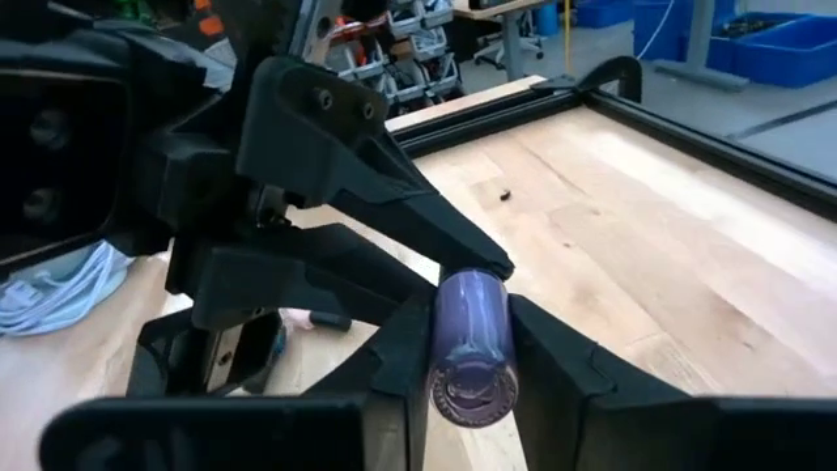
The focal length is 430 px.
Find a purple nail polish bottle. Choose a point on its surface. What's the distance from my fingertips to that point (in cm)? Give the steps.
Where the fingertips would meet: pixel (462, 310), depth ≈ 10.9 cm
Purple nail polish bottle: pixel (470, 343), depth ≈ 8.0 cm
Ahead = object depth - fingertip depth = 8.0 - 10.9 = -2.9 cm
Right of the fingertips ≈ -0.1 cm
Down from the fingertips ≈ 0.1 cm
Straight-line distance = √(ahead² + right² + down²) = √((-2.9)² + (-0.1)² + 0.1²) = 2.9 cm
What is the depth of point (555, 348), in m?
0.074
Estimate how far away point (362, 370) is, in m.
0.066
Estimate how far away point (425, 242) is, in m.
0.111
